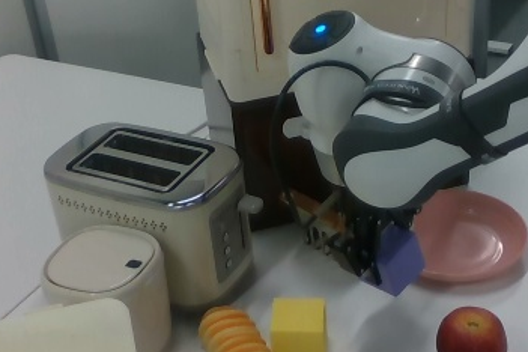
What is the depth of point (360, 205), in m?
0.989
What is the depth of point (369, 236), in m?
1.038
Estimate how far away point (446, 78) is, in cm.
83.9
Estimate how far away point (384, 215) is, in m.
1.043
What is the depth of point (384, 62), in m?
0.854
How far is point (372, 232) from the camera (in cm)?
103.3
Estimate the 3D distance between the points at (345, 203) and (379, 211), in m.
0.038
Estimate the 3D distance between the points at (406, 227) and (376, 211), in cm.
11.3
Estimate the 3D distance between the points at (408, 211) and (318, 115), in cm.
24.6
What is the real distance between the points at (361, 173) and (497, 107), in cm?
13.8
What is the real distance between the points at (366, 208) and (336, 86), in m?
0.175
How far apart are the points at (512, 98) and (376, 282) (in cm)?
42.1
